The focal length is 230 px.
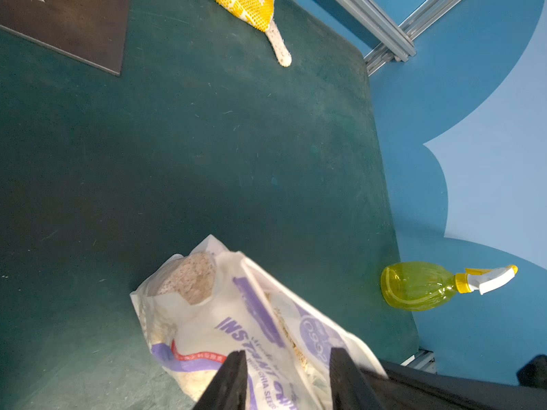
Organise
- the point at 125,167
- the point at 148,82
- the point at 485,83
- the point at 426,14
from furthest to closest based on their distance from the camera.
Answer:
the point at 426,14 > the point at 485,83 > the point at 148,82 > the point at 125,167

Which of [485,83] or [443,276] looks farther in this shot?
[485,83]

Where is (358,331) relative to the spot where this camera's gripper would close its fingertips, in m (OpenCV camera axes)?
(0.141, 0.151, 0.287)

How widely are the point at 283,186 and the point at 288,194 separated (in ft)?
0.045

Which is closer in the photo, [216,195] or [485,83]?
[216,195]

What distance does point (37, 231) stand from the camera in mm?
200

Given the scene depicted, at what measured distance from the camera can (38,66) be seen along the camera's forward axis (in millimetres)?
228

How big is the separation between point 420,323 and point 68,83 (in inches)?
27.16

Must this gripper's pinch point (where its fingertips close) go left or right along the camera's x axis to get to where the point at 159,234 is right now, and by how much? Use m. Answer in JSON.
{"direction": "left", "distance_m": 0.125}

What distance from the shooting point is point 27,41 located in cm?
22.8

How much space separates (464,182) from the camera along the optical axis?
0.438m

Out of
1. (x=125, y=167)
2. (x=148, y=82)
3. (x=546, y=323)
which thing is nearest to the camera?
(x=125, y=167)

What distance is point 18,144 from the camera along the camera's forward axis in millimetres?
208

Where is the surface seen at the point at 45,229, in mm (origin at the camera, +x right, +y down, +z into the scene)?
(-188, 20, 203)

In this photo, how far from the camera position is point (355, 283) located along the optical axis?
0.400 metres

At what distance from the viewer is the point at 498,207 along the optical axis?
0.397 m

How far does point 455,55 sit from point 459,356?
57.9cm

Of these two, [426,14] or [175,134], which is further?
[426,14]

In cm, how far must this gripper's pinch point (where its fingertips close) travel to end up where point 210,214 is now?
21.1

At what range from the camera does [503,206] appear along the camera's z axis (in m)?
0.391

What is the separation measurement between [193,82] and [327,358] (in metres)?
0.323

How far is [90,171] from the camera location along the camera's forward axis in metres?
0.229

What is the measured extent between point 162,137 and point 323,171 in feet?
0.840

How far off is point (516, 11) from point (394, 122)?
240 mm

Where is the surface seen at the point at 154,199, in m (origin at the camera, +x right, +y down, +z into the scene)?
(-0.125, -0.004, 0.252)

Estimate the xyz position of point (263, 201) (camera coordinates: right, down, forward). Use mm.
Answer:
(-14, -3, 327)

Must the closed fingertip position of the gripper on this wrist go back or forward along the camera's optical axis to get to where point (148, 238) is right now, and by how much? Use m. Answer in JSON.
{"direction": "forward", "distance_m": 0.150}
